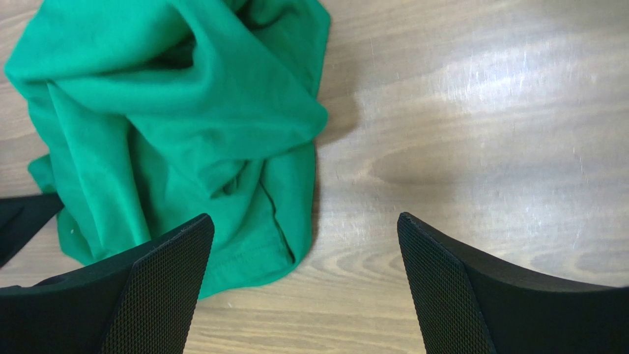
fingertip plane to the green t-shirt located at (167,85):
7 cm
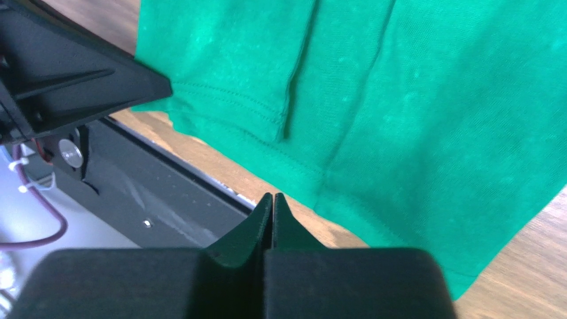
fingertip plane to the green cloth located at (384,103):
4 cm
